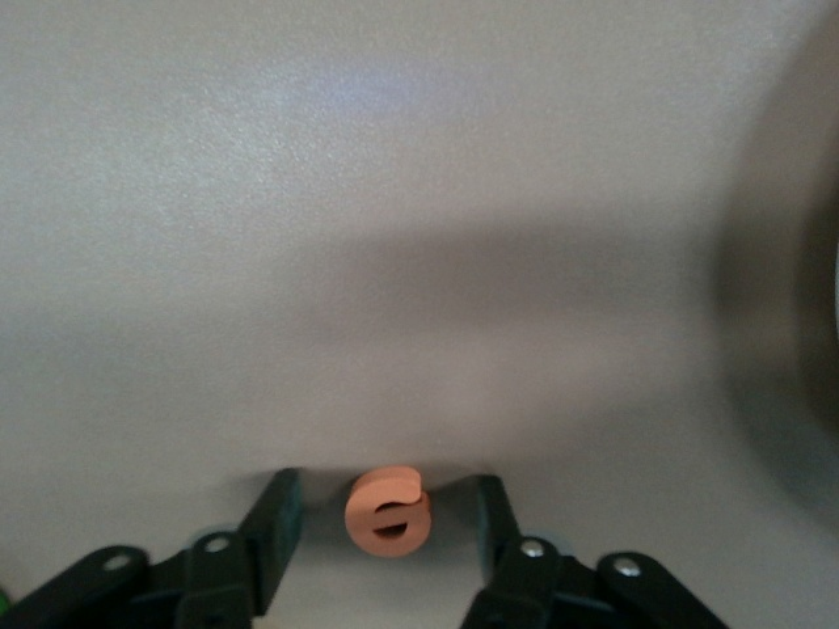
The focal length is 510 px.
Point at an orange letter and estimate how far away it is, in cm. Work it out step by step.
Pixel: (388, 507)
Opposite edges: (388, 467), (388, 556)
Apparent size = 556 − 467 = 89 px
Physical size ≈ 2.6 cm
Depth = focal length × physical size ÷ apparent size = 510 × 2.6 ÷ 89 = 14.9 cm
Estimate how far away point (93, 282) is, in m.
0.14
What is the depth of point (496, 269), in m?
0.14
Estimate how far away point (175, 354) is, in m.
0.15
